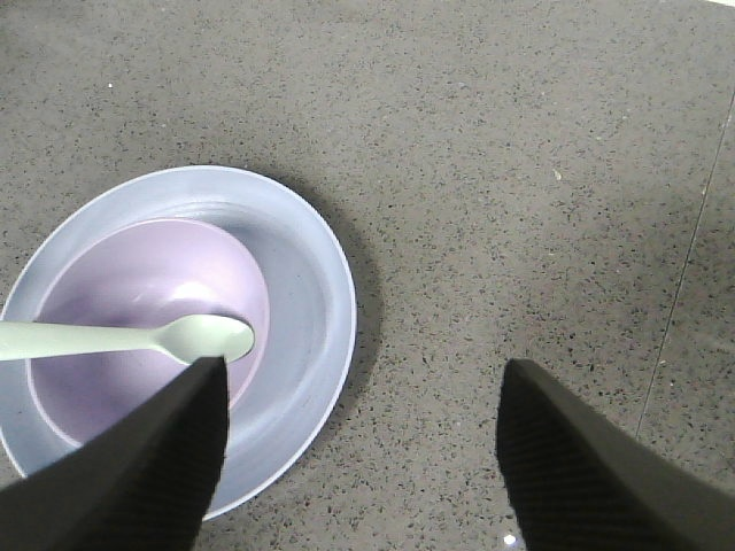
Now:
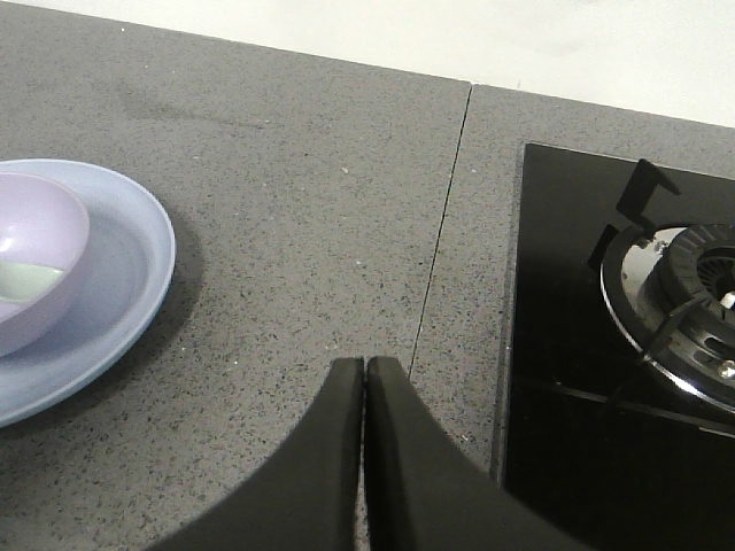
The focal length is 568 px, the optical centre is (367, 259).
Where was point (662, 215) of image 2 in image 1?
out of view
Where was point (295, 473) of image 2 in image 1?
on the gripper
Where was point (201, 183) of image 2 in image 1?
[380, 184]
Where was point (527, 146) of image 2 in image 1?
out of view
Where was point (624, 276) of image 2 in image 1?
out of view
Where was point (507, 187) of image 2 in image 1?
out of view
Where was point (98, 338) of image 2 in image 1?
[282, 407]
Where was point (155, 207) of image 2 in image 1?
[334, 245]
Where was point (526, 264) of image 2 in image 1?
out of view
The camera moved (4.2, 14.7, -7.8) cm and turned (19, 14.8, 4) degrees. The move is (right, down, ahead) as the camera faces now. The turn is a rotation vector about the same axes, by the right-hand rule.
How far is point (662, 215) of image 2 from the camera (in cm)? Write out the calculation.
Match in image 1: out of view, so can't triangulate
Estimated depth ≈ 45.1 cm
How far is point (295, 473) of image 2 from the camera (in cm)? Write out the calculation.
Match in image 1: it moves with the camera, so can't triangulate
Estimated depth ≈ 7.5 cm
